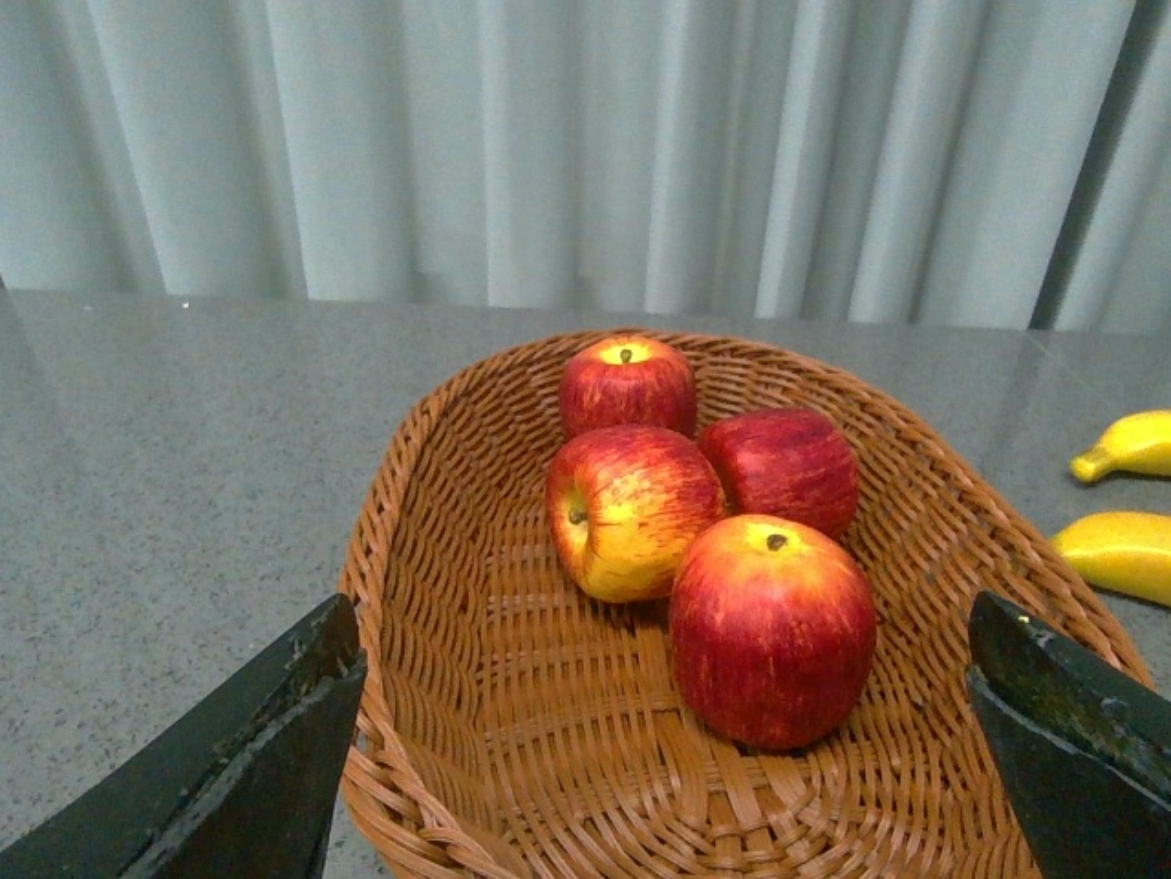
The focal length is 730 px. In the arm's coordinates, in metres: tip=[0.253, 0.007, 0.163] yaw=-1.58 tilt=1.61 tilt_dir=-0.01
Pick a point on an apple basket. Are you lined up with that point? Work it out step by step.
Apple basket: at (531, 742)
Spot straight below the gripper: below the picture
Gap right in the picture ≈ -0.024 m
Gap up in the picture ≈ 0.091 m
Picture right, in the arm's axes = (cos(yaw), sin(yaw)) = (cos(-1.58), sin(-1.58)) = (-0.009, -1.000)
Picture up, in the arm's axes = (-sin(yaw), cos(yaw)) = (1.000, -0.009)
Move = gap right * picture right + gap up * picture up = -0.024 * (-0.009, -1.000) + 0.091 * (1.000, -0.009) = (0.091, 0.023) m
Target = tip + move = (0.253, 0.007) + (0.091, 0.023) = (0.344, 0.030) m
Length of the move = sqrt(0.091^2 + 0.023^2) = 0.094 m
Lined up (within 0.02 m)? 0.094 >= 0.02, so no
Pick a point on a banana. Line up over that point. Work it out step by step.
Banana: at (1137, 444)
Spot straight below the gripper: below the picture
Gap right in the picture ≈ 0.310 m
Gap up in the picture ≈ 0.290 m
Picture right, in the arm's axes = (cos(yaw), sin(yaw)) = (cos(-1.58), sin(-1.58)) = (-0.009, -1.000)
Picture up, in the arm's axes = (-sin(yaw), cos(yaw)) = (1.000, -0.009)
Move = gap right * picture right + gap up * picture up = 0.310 * (-0.009, -1.000) + 0.290 * (1.000, -0.009) = (0.287, -0.313) m
Target = tip + move = (0.253, 0.007) + (0.287, -0.313) = (0.540, -0.306) m
Length of the move = sqrt(0.287^2 + (-0.313)^2) = 0.425 m
Lined up before the move (within 0.02 m)? 0.425 >= 0.02, so no
